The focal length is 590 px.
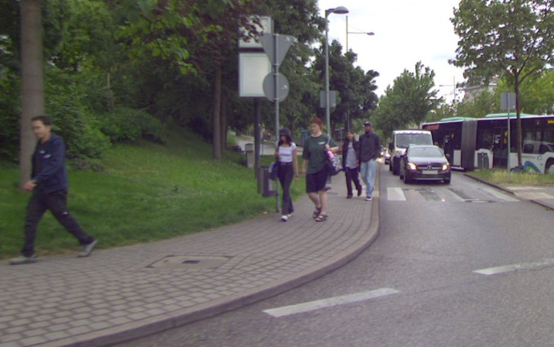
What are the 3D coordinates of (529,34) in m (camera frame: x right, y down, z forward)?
(9.81, -5.17, 21.77)

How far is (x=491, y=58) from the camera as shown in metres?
22.0

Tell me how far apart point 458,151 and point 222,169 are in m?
16.6

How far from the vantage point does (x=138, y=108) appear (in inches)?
1312

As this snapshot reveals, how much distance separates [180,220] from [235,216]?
1.19 metres

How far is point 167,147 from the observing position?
26121 millimetres

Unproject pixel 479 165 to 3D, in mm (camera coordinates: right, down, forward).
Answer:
(9729, -379, 27404)

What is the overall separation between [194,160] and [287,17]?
657 centimetres

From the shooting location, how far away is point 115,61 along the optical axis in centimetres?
3024

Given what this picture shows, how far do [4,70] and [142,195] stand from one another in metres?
4.12

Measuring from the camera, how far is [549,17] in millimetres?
20598

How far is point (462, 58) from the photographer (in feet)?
72.8

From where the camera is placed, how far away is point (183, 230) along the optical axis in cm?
949

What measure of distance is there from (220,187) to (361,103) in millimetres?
33253

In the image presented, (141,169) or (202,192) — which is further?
(141,169)

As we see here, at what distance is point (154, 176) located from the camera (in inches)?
646

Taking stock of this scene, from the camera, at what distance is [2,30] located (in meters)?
13.8

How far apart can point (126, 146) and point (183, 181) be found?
7882 millimetres

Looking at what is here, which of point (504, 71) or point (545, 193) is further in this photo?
point (504, 71)

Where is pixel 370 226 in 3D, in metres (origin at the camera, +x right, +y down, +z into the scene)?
(1.59, 0.84, 9.87)

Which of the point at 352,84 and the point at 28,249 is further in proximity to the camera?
the point at 352,84

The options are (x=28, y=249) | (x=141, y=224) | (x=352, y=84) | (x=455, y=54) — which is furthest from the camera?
(x=352, y=84)

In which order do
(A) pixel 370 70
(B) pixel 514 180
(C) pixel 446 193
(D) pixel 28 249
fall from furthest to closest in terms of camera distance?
(A) pixel 370 70
(B) pixel 514 180
(C) pixel 446 193
(D) pixel 28 249
